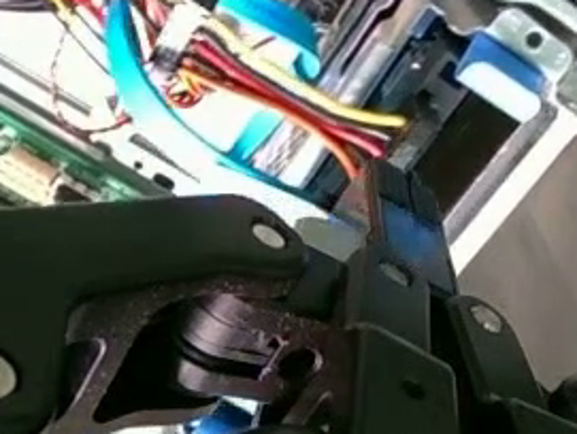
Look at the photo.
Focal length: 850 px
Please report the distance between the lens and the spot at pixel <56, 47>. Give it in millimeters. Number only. 326
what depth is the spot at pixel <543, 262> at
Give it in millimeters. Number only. 282
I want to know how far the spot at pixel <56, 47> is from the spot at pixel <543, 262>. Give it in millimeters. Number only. 196
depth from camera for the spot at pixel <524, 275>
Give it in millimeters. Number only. 292
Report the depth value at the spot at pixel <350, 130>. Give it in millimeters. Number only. 174
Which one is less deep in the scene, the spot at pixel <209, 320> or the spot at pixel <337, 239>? spot at pixel <209, 320>
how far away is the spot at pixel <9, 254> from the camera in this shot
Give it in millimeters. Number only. 87
